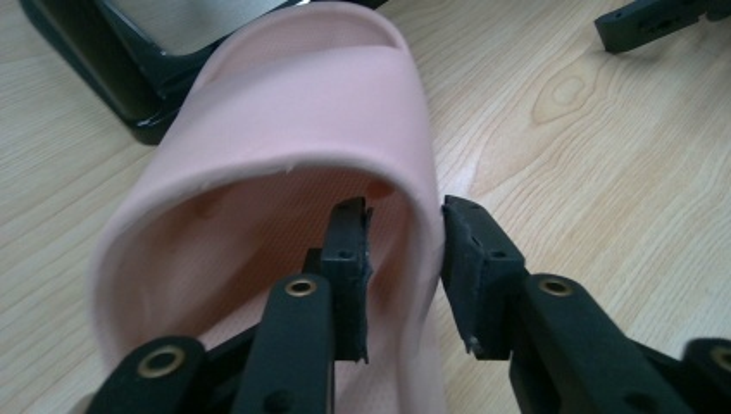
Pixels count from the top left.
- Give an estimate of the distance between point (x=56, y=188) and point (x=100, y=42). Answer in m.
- 0.070 m.
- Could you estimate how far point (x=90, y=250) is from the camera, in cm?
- 14.9 cm.
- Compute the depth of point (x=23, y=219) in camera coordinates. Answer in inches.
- 6.1 in.
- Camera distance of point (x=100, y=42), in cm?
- 13.6 cm.
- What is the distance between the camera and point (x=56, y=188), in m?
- 0.163 m.
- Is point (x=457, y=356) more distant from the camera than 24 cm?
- No.
